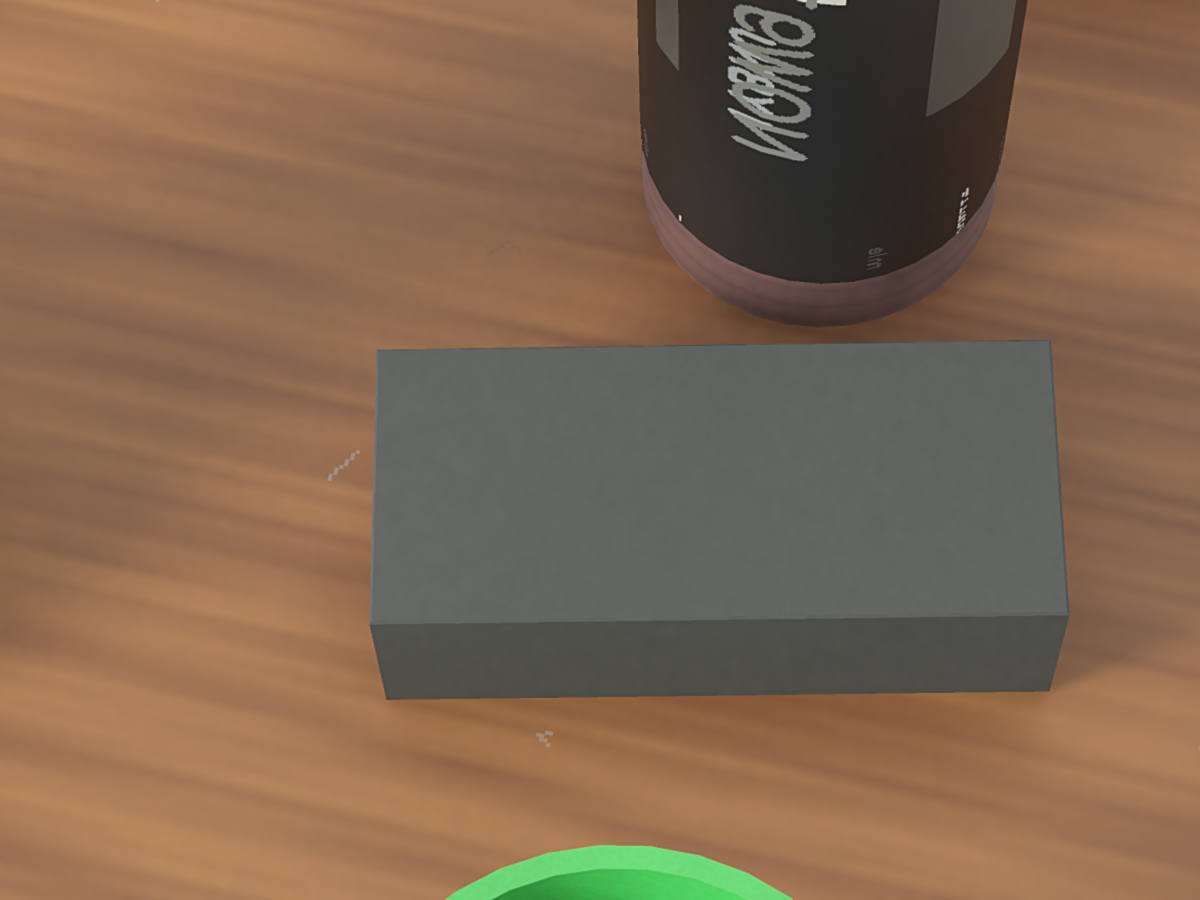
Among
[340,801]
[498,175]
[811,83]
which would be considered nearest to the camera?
[811,83]

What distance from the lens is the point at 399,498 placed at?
0.503 m

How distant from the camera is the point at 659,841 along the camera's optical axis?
0.512 meters

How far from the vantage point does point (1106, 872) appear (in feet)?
1.668

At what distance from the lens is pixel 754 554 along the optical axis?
49.8cm

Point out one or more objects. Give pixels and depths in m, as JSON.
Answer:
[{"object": "block", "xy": [717, 520], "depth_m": 0.500}]

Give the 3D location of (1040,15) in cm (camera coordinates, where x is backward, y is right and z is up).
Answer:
(-57.1, 7.3, 7.2)

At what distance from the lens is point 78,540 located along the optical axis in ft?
1.756

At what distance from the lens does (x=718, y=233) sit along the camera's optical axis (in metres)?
0.531

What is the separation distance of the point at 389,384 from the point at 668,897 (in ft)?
0.366

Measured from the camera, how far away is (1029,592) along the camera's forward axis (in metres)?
0.494

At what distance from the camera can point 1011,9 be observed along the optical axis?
487 millimetres

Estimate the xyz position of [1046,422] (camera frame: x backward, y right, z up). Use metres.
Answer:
(-0.505, 0.066, 0.004)

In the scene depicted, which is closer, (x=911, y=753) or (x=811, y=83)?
(x=811, y=83)

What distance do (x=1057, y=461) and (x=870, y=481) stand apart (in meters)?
0.028

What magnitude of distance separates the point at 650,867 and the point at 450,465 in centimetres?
9.8

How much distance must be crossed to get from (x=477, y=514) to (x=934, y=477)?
67mm

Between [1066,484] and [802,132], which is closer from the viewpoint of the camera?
[802,132]
